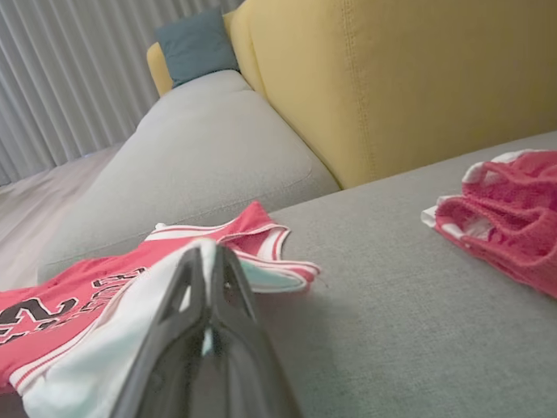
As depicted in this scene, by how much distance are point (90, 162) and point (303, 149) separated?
2992 millimetres

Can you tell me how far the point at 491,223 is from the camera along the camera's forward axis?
0.302 metres

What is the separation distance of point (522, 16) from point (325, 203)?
13.30 inches

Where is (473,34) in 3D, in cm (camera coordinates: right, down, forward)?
(23.1, -21.1, 53.5)

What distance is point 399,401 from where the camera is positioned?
0.702 ft

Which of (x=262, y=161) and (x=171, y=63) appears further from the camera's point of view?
(x=171, y=63)

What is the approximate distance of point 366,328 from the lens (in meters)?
0.261

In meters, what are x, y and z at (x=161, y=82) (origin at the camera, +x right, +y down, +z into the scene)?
(-0.833, -0.904, 2.782)

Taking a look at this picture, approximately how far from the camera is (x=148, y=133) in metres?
1.315

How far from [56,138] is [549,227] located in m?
4.065

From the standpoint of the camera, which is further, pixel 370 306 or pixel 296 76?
pixel 296 76

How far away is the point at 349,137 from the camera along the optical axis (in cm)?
62.0

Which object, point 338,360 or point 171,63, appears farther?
point 171,63

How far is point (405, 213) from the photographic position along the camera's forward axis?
0.380 metres

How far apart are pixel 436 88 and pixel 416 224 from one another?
272 millimetres

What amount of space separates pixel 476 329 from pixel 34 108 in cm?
408.8

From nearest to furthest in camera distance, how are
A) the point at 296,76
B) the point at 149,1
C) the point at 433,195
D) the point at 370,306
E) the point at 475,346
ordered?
the point at 475,346 → the point at 370,306 → the point at 433,195 → the point at 296,76 → the point at 149,1

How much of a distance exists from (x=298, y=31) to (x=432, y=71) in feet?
0.838

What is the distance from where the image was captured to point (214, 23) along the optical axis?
8.757ft

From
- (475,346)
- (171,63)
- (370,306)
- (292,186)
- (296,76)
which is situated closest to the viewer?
(475,346)

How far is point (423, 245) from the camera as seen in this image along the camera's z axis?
326 millimetres

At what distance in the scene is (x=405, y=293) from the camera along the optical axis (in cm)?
28.1

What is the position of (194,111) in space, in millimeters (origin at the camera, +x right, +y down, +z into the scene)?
(-291, -340, 1368)
